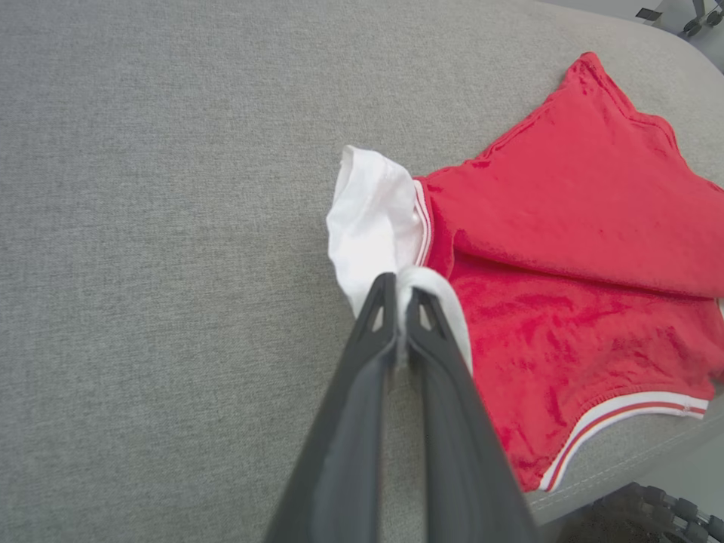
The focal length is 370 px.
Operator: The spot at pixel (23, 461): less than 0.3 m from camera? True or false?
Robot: True.
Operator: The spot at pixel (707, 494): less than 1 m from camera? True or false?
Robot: True.
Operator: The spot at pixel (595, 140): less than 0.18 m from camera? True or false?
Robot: False.
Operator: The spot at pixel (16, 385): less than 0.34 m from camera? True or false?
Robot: True.
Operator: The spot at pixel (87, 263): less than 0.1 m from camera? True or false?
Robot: False.
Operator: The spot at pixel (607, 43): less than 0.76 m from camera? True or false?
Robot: True.
